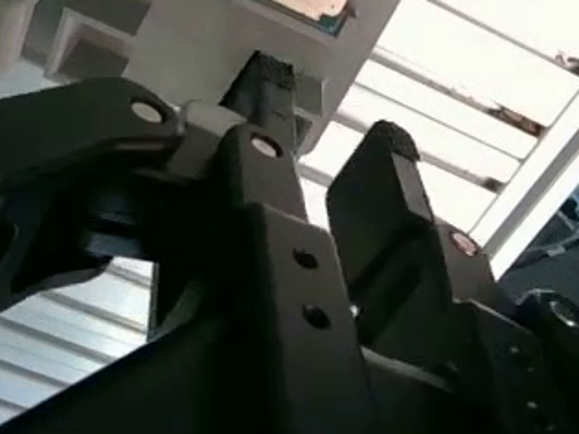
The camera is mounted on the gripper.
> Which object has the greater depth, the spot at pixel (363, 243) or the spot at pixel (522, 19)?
The spot at pixel (522, 19).
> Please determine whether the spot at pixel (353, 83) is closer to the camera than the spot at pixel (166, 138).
No.
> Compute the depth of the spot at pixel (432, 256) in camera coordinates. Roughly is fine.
About 5 inches.
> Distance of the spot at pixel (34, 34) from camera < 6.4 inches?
No.
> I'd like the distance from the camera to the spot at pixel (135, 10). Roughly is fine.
About 13 inches.
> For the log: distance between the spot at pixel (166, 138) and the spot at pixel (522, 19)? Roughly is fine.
About 12 inches.
